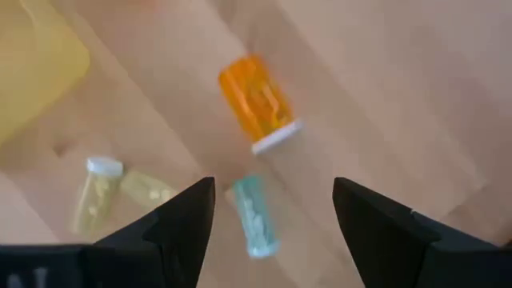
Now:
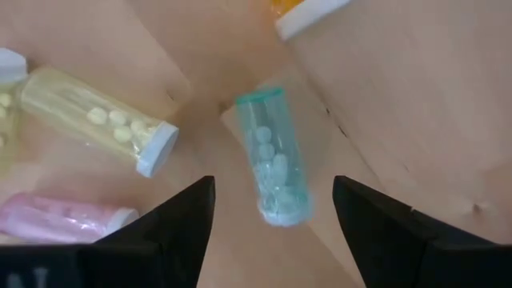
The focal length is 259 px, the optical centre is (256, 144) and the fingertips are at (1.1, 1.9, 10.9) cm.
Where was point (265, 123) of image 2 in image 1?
[249, 197]
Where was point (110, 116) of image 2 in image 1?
[162, 194]
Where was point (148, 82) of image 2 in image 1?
[182, 174]
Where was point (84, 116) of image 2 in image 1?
[148, 194]
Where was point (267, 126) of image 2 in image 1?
[250, 199]
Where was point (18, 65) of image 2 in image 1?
[119, 169]
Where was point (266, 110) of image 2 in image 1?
[249, 188]
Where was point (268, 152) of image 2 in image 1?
[251, 214]
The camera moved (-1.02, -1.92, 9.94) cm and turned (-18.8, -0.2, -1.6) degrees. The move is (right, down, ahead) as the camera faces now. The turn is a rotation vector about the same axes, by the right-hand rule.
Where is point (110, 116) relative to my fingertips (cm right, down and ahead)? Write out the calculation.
Same point in image 1: (162, 194)
Lens distortion: small
Without the rotation = (162, 194) rotated by (18.8, 0.2, 1.6) degrees = (164, 106)
Disparity in x = 164 - 110 = 54 px
Pixels from centre = 164 - 256 = -92 px
Depth = (focal length * move right - pixels from centre * move ahead) / disparity = (259 * (-1.02) - (-92) * 9.94) / 54 = (-264.18 - (-914.48)) / 54 = 650.3 / 54 = 12.0 cm
Right of the camera = (x - centre x) * depth / focal length = (110 - 256) * 12.0 / 259 = -6.8 cm
Down from the camera = (y - centre y) * depth / focal length = (116 - 144) * 12.0 / 259 = -1.3 cm
Offset = (right, down, depth) - fingertips = (-6.8, -1.3, 12.0) - (1.1, 1.9, 10.9) = (-7.9, -3.2, 1.1) cm
Between the fingers? no
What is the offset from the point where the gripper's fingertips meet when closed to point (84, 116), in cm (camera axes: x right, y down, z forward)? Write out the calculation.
Same point in image 1: (148, 194)
Lens distortion: small
Without the rotation = (148, 194) rotated by (18.8, 0.2, 1.6) degrees = (150, 105)
Disparity in x = 150 - 84 = 66 px
Pixels from centre = 150 - 256 = -106 px
Depth = (focal length * move right - pixels from centre * move ahead) / disparity = (259 * (-1.02) - (-106) * 9.94) / 66 = (-264.18 - (-1053.64)) / 66 = 789.46 / 66 = 12.0 cm
Right of the camera = (x - centre x) * depth / focal length = (84 - 256) * 12.0 / 259 = -8.0 cm
Down from the camera = (y - centre y) * depth / focal length = (116 - 144) * 12.0 / 259 = -1.3 cm
Offset = (right, down, depth) - fingertips = (-8.0, -1.3, 12.0) - (1.1, 1.9, 10.9) = (-9.1, -3.2, 1.1) cm
Between the fingers? no
